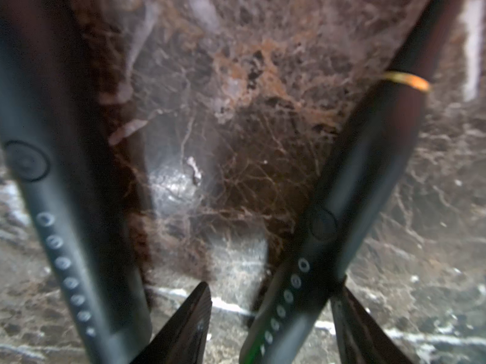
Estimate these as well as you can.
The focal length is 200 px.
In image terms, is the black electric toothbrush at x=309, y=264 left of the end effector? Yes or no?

no

